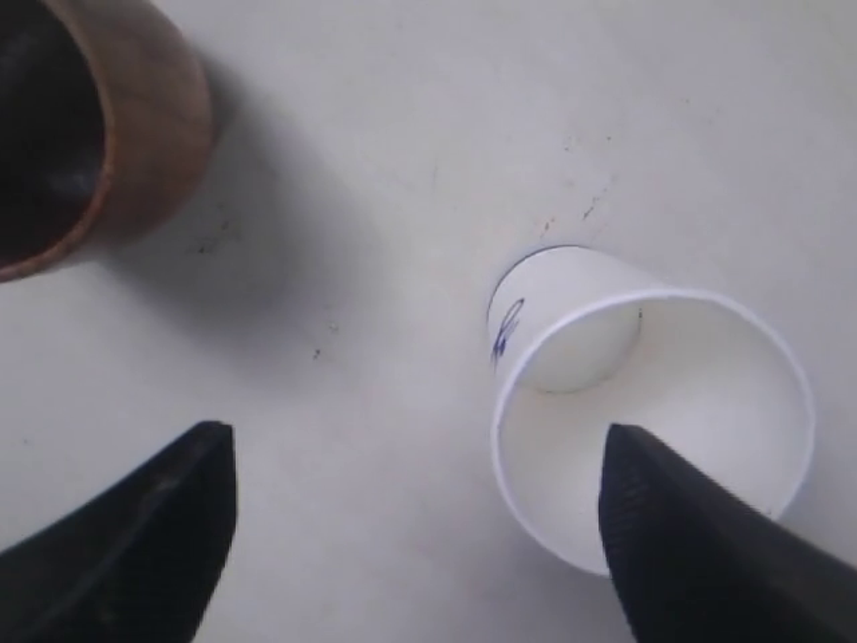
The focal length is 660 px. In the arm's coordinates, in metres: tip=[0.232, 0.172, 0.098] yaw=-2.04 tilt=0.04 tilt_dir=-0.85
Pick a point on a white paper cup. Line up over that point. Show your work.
White paper cup: pixel (599, 344)
Where the gripper would land: (416, 284)
Offset right in the image ≈ 0.062 m
Offset up in the image ≈ -0.018 m
Image right, in the arm's axes = (cos(yaw), sin(yaw)) = (cos(-2.04), sin(-2.04)) = (-0.452, -0.892)
Image up, in the arm's axes = (-sin(yaw), cos(yaw)) = (0.892, -0.452)
Move = offset right × image right + offset up × image up = 0.062 × (-0.452, -0.892) + (-0.018) × (0.892, -0.452) = (-0.044, -0.047) m
Goal = tip + move = (0.232, 0.172) + (-0.044, -0.047) = (0.188, 0.125) m
Length of the move = √((-0.044)² + (-0.047)²) = 0.064 m
Lined up already (within 0.02 m)? 0.064 ≥ 0.02, so no
